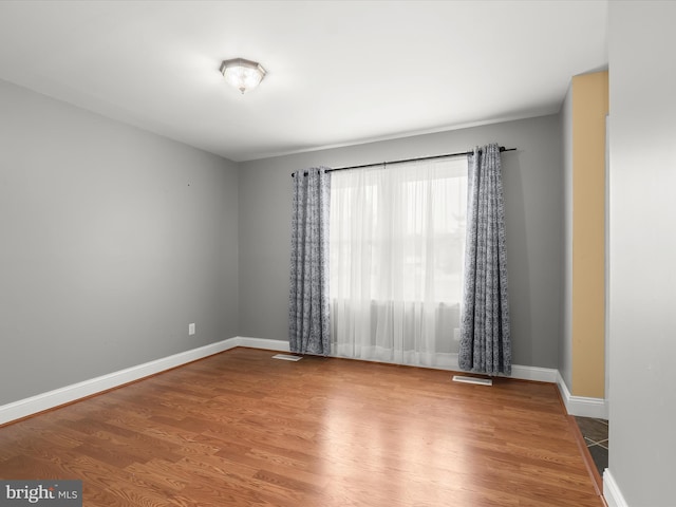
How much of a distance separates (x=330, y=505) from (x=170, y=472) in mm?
956

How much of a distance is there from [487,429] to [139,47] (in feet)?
11.7

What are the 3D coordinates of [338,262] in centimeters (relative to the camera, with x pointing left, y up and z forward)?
(-1, -11, 438)

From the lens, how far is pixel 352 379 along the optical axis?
3.62m

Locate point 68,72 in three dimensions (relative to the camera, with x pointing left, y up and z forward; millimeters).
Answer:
(2007, 1347, 2615)

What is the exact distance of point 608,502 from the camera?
66.5 inches

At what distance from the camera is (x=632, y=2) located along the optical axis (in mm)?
1449

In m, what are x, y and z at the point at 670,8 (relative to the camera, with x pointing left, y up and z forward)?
(-1.06, 0.78, 1.12)

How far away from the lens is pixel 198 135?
4.03m

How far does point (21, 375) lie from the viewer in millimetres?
2740

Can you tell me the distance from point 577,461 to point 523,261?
1.90 metres

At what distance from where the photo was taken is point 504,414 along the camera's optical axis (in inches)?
109

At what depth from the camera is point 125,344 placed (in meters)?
3.54

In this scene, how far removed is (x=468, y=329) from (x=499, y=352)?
1.16 feet

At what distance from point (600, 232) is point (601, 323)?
2.25 ft

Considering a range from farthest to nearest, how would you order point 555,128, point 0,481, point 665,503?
1. point 555,128
2. point 0,481
3. point 665,503

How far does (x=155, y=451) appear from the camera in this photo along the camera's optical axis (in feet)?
7.34

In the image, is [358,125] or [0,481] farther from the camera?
[358,125]

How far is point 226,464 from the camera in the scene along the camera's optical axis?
2.10m

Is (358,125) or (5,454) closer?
(5,454)

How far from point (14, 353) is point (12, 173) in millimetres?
1385

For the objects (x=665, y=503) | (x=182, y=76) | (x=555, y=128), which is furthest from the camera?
(x=555, y=128)

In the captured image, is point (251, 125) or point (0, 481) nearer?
point (0, 481)
